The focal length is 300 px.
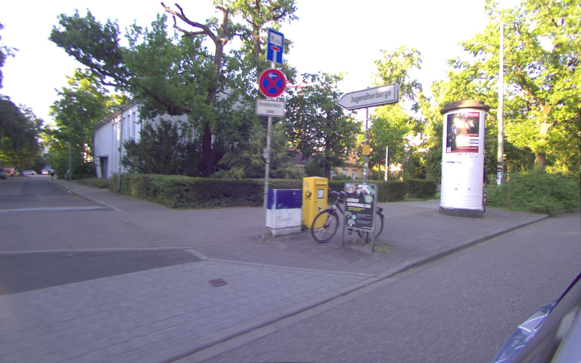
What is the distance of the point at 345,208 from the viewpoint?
20.2 feet

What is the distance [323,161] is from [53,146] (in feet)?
220

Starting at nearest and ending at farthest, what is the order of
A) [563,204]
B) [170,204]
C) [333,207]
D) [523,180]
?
[333,207], [170,204], [563,204], [523,180]

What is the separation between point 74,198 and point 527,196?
2307 cm

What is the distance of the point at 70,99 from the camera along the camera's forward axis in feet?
120

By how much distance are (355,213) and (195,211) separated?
224 inches

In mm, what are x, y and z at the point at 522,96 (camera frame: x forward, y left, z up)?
(20368, -15989, 5307)

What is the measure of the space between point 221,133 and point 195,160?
7.27 feet

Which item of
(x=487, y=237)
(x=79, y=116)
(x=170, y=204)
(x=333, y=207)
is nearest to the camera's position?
(x=333, y=207)

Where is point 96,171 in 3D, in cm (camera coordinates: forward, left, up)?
(3888, 2455, 75)

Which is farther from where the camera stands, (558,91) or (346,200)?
(558,91)

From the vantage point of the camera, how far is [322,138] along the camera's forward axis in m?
27.8

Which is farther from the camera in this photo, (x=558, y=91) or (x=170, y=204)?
(x=558, y=91)

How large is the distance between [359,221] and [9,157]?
83.4 meters

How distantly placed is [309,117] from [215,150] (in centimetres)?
849

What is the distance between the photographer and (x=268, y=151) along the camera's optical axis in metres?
17.2

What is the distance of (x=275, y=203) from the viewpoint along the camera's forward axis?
658 cm

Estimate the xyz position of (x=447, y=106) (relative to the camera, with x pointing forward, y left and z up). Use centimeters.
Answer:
(1153, -616, 266)

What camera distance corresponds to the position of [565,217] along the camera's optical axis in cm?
1288

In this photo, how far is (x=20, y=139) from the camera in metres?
30.2

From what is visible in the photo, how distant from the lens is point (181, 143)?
21.0m

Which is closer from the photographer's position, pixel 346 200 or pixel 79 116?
pixel 346 200

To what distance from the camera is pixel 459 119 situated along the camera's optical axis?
1119cm
